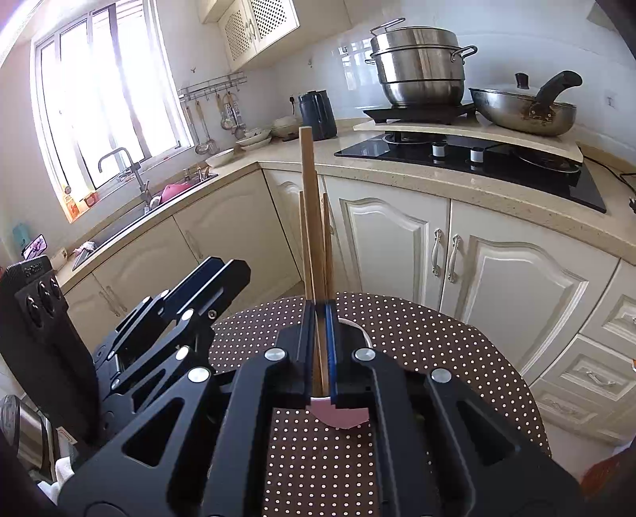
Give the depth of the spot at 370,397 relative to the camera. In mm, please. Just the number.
66
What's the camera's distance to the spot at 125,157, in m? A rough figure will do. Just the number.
0.96
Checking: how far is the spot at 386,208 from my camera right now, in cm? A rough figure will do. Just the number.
58
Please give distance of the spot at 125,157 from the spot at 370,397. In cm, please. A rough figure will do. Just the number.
148
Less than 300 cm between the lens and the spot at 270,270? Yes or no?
Yes.
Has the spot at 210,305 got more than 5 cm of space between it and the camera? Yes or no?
Yes.
